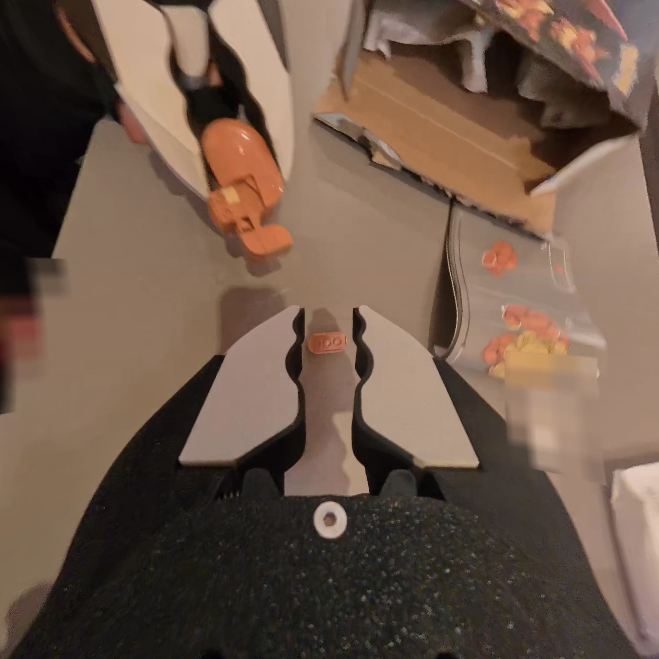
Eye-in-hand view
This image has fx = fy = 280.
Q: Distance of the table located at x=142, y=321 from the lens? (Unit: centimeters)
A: 20.3 centimeters
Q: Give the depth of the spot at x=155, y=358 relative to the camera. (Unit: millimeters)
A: 200 millimeters
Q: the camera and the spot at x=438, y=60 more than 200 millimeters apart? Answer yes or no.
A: yes
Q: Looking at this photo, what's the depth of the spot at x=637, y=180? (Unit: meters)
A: 0.323 meters
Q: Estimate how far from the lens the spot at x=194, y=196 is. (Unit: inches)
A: 9.0 inches
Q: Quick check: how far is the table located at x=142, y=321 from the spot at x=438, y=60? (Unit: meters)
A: 0.398 meters
